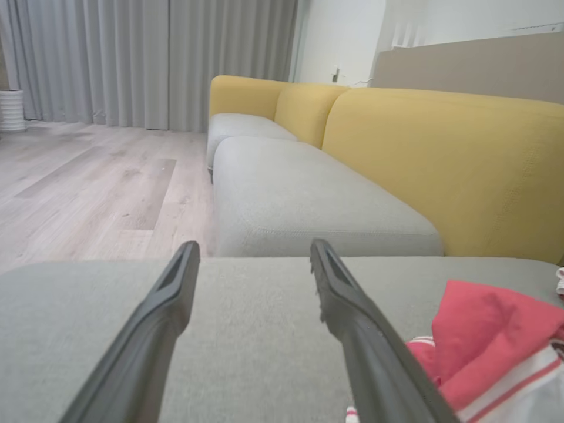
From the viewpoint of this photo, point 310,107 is 186.9 cm away.
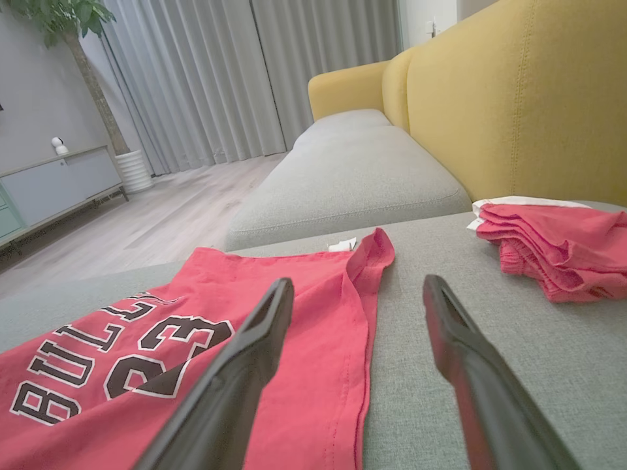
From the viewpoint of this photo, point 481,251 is 33.6 cm away.
